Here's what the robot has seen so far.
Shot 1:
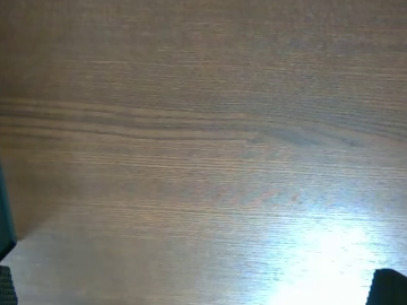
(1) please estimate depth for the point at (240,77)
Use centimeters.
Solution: 33.1
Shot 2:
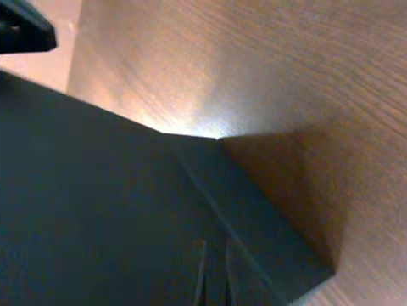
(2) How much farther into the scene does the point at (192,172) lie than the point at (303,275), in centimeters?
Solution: 4.1
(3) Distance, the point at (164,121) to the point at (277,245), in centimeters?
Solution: 28.7
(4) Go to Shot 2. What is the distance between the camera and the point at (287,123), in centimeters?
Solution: 27.3
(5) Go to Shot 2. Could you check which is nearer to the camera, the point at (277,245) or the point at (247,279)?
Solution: point at (247,279)
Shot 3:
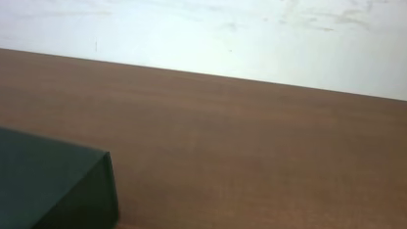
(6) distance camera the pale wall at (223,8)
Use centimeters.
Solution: 57.9
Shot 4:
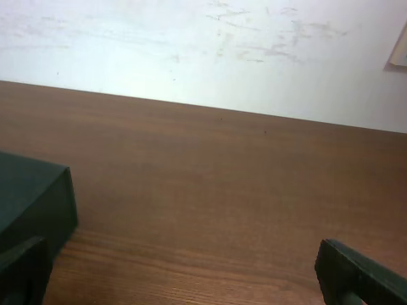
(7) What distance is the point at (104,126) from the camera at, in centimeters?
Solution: 49.4
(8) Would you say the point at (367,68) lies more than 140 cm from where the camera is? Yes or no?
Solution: no
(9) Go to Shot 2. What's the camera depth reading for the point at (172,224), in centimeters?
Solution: 18.5
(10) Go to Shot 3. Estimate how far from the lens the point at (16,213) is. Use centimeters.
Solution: 21.5
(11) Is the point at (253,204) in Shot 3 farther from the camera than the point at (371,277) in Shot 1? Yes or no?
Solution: no
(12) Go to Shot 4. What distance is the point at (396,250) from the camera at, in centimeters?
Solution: 34.2
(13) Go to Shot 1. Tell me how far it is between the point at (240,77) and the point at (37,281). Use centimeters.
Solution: 29.9
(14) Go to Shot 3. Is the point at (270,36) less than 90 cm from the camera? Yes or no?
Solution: yes
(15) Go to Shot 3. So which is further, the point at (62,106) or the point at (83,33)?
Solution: point at (83,33)
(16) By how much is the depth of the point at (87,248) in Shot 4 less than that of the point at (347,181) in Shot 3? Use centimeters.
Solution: 9.3
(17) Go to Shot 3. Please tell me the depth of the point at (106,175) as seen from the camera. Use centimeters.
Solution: 28.0
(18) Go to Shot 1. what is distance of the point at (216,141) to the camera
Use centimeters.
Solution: 34.6
